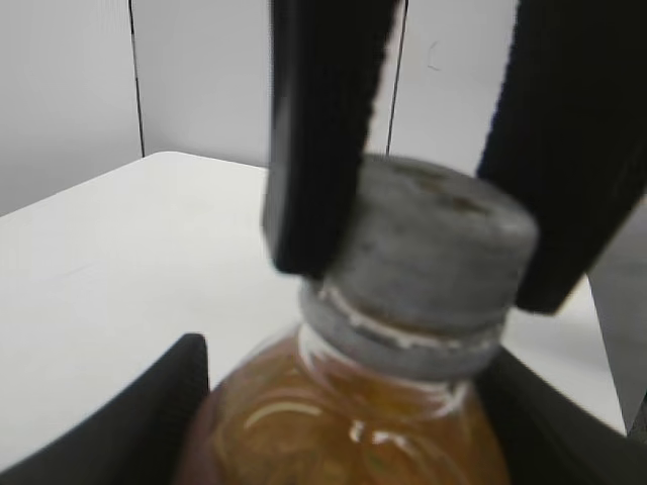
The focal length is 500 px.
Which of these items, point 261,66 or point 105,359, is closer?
point 105,359

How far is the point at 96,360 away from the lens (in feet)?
1.119

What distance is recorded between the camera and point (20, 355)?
0.339m

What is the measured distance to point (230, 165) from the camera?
0.711m

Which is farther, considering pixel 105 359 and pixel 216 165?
pixel 216 165

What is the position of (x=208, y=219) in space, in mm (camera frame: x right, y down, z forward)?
(-126, -7, 547)

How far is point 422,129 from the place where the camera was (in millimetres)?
645

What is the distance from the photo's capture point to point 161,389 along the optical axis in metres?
0.092

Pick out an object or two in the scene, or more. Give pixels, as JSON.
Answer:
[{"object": "cap", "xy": [430, 254]}, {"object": "amber shoulder", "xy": [344, 425]}]

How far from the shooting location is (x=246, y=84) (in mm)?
687

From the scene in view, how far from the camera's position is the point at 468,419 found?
0.092 m

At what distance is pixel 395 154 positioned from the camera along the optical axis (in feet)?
2.200

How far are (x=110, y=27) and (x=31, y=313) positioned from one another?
452mm

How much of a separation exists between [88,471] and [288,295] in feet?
1.173

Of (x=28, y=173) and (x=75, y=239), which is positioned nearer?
(x=75, y=239)

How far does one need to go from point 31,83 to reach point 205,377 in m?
0.629

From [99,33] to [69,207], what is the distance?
0.870 ft

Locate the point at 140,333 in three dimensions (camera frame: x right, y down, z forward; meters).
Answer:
(-0.135, 0.080, 0.369)
